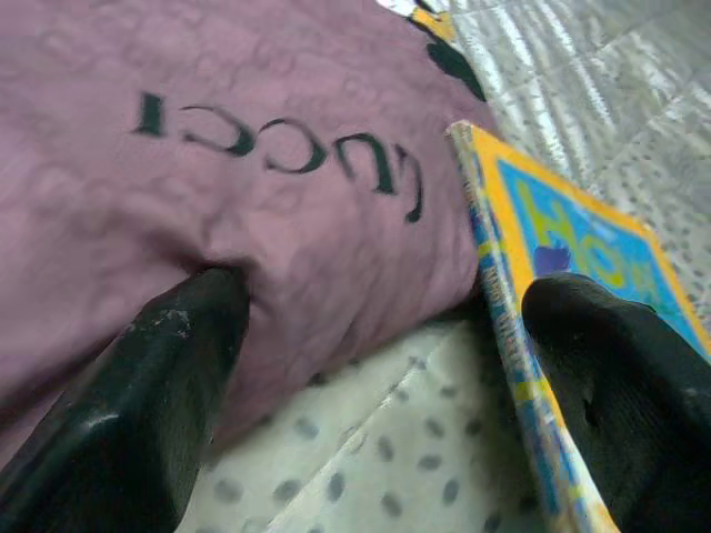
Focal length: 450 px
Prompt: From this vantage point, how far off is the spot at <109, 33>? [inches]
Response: I'd say 5.3 inches.

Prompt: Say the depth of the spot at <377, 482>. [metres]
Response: I'd estimate 0.143 metres.

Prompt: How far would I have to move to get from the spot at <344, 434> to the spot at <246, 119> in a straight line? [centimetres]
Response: I'd say 10.3 centimetres.

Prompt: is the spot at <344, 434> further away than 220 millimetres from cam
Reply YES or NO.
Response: NO

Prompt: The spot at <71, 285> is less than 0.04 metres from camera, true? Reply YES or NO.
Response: NO

